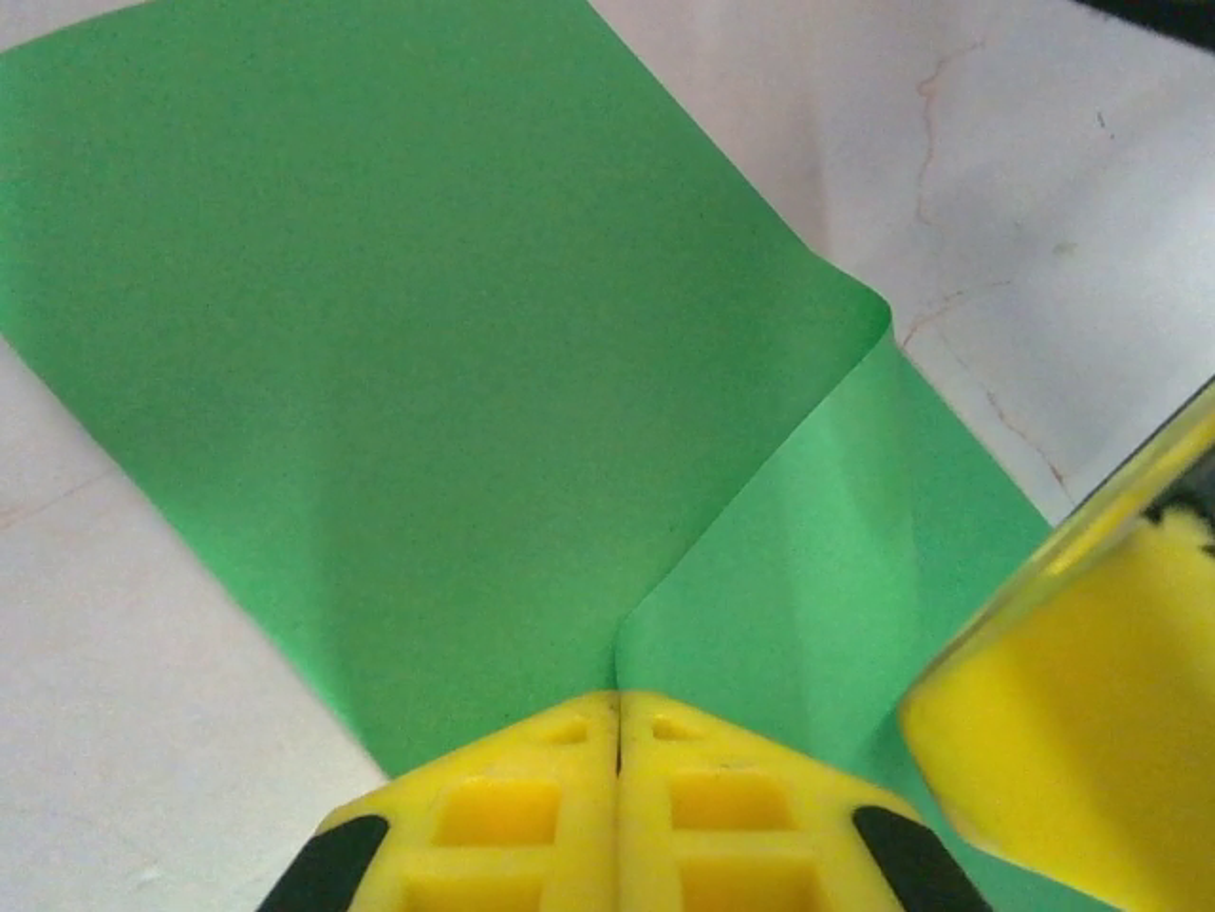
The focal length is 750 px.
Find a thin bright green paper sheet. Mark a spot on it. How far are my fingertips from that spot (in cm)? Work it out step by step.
Where the fingertips would meet: pixel (621, 733), depth ≈ 9.4 cm
Thin bright green paper sheet: pixel (411, 299), depth ≈ 10.4 cm
Forward = object depth − fingertip depth = 10.4 − 9.4 = 1.0 cm
Right of the fingertips ≈ -2.9 cm
Down from the fingertips ≈ -5.6 cm
Straight-line distance = √(forward² + right² + down²) = √(1.0² + (-2.9)² + (-5.6)²) = 6.4 cm
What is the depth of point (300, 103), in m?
0.11
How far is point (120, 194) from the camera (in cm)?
9.7
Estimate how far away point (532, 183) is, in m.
0.11
